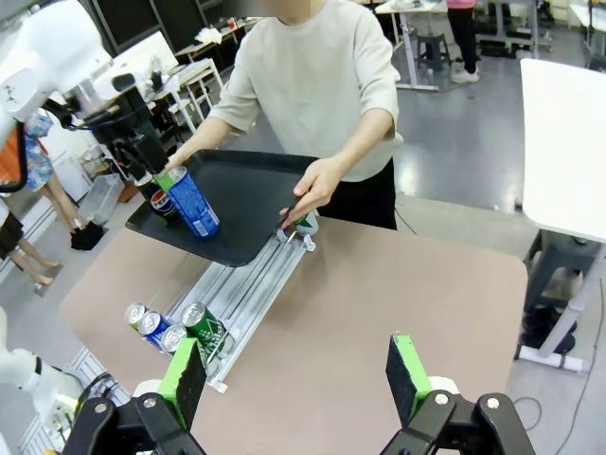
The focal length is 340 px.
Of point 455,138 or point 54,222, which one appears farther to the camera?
point 54,222

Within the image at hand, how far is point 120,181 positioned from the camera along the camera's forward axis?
10.198 feet

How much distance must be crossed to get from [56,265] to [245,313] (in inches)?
117.46

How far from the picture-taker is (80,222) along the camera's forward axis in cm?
275.7

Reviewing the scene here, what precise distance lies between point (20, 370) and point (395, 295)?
947 mm

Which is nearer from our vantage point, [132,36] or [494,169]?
[494,169]

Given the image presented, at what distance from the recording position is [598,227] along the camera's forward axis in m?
0.576

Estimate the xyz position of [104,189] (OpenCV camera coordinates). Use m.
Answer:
(-2.072, -0.471, 3.145)

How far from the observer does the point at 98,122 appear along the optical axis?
0.396m

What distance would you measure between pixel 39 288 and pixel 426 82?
4341mm

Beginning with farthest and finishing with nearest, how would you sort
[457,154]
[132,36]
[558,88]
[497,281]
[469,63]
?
[132,36]
[469,63]
[457,154]
[558,88]
[497,281]

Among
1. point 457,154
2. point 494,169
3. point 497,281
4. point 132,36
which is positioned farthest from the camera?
point 132,36

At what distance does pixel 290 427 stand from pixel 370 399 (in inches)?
5.58

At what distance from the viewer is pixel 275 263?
0.769 metres

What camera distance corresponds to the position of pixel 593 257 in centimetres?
100.7

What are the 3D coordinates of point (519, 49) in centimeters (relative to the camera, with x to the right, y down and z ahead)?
(268.7, -229.5, 322.5)

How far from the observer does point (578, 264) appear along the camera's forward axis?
106.2 centimetres

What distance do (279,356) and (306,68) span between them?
2.023 feet

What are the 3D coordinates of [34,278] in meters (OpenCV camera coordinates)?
(-2.473, 0.403, 2.450)

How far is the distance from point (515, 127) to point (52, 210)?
5162mm

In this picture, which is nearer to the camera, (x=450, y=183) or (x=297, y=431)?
(x=297, y=431)

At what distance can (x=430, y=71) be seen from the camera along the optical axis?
126.67 inches

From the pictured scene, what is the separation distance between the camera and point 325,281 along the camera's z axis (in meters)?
0.702
